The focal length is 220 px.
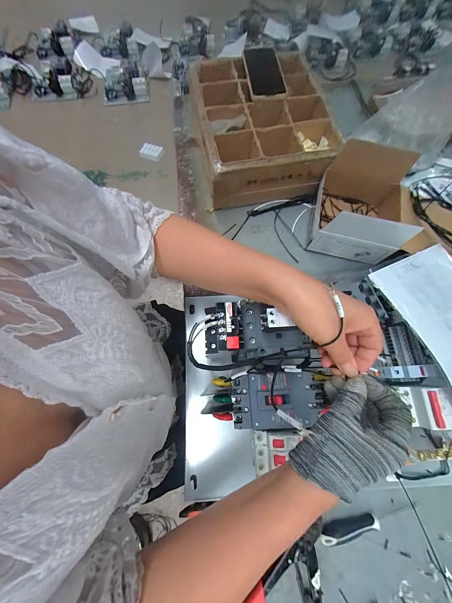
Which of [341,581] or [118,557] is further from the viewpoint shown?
[341,581]

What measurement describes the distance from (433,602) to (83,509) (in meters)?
0.51

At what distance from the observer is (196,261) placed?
0.869ft

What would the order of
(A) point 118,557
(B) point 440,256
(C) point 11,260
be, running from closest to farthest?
1. (C) point 11,260
2. (A) point 118,557
3. (B) point 440,256

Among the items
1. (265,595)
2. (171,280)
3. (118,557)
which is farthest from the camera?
(171,280)

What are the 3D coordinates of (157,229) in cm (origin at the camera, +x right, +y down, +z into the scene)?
(-8.5, -8.8, 27.1)

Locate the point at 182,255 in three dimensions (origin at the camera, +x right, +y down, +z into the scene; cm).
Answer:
(-5.3, -5.6, 26.8)

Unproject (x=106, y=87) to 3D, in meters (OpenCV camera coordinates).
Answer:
(-0.806, -1.447, 1.487)

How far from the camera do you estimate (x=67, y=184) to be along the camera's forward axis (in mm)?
181

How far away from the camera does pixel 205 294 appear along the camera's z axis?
43.9cm

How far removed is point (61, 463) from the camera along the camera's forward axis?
0.15m

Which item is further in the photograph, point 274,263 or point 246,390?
point 246,390

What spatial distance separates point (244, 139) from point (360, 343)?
0.47m

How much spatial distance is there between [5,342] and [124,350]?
81 millimetres

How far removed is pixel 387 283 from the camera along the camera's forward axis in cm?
34.9

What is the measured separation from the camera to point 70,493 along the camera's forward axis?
15.0cm

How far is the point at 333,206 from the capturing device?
1.626 ft

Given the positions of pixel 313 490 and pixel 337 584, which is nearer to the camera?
pixel 313 490

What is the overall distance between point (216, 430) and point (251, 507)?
10.81 inches

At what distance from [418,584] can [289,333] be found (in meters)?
0.41

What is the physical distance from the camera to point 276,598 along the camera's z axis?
30.7cm

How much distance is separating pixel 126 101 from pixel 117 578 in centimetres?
208.9

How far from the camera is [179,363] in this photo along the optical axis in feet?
1.45
